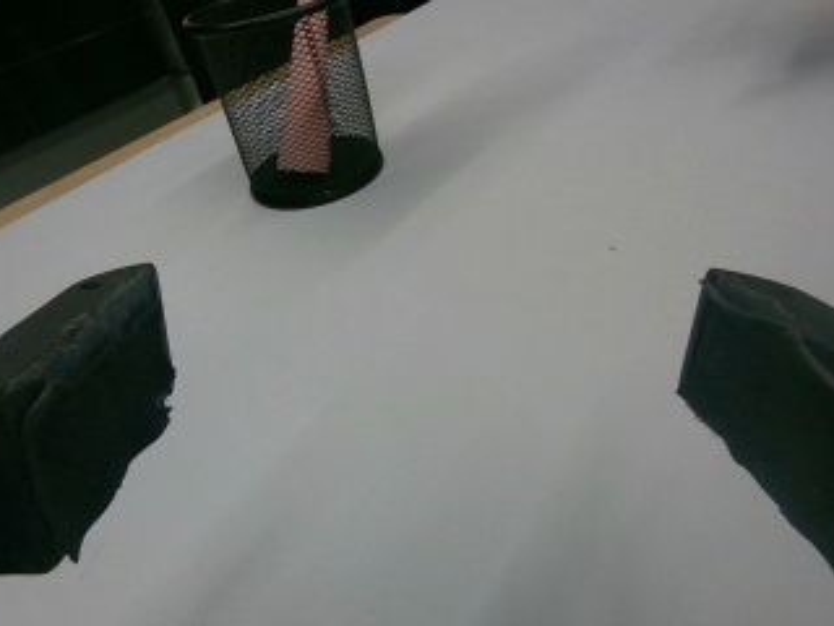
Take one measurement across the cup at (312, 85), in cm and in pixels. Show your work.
True span ≈ 7.6 cm
Edge pixels: (227, 120), (360, 66)
Span in pixels = √((360 − 227)² + (120 − 66)²) = 144 px
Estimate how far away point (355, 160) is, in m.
0.32
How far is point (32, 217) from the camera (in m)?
0.39
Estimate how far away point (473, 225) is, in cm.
27.5
